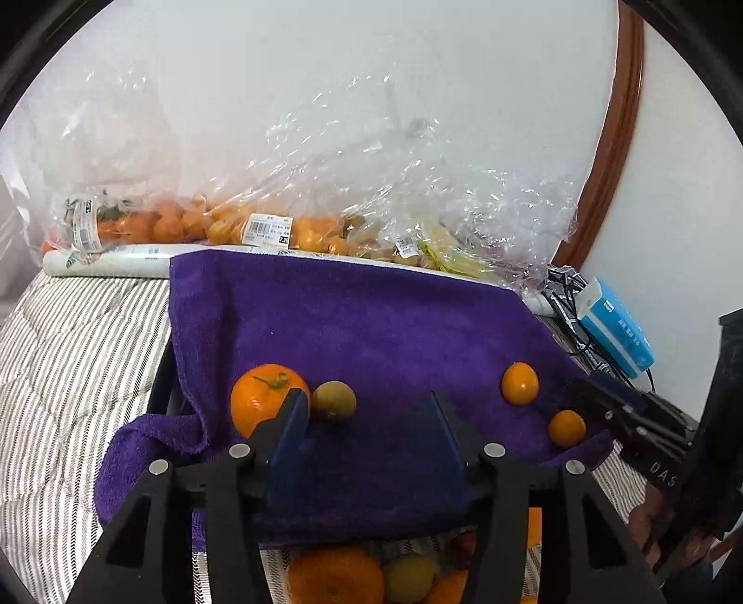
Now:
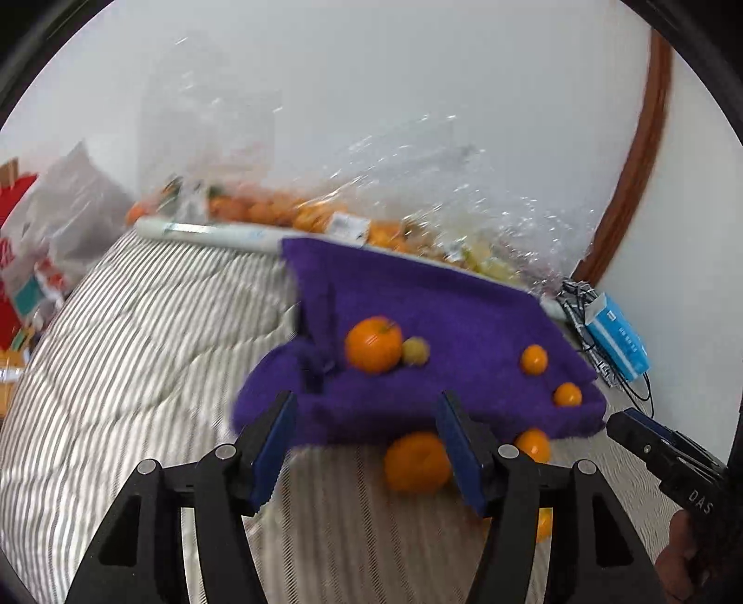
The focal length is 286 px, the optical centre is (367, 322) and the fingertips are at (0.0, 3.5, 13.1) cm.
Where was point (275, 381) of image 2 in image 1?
[123, 474]
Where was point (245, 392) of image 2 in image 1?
[98, 487]
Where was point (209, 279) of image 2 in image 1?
[103, 319]
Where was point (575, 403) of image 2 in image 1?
[577, 437]
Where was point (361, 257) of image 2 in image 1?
[274, 268]
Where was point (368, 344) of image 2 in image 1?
[253, 406]
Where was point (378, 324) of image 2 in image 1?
[267, 379]
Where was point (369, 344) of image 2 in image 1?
[255, 407]
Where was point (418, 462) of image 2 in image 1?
[327, 595]
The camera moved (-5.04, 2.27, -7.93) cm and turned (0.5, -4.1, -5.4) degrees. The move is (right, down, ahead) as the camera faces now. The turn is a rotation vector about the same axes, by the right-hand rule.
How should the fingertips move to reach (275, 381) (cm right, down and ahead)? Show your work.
Same point in image 1: (123, 474)
Lens distortion: too large to triangulate
Depth ≈ 15.9 cm
Right of the camera ≈ -5.4 cm
Down from the camera ≈ 3.4 cm
From the fingertips = (right, down, depth) − fingertips = (-5.4, 3.4, 15.9) − (0.0, 3.5, 13.1) = (-5.4, -0.1, 2.8) cm
Is that point where the fingertips would close? no
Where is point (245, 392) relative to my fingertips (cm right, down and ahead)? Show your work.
Same point in image 1: (98, 487)
Lens distortion: too large to triangulate
Depth ≈ 15.6 cm
Right of the camera ≈ -7.2 cm
Down from the camera ≈ 4.1 cm
From the fingertips = (right, down, depth) − fingertips = (-7.2, 4.1, 15.6) − (0.0, 3.5, 13.1) = (-7.2, 0.6, 2.5) cm
Is that point where the fingertips would close? no
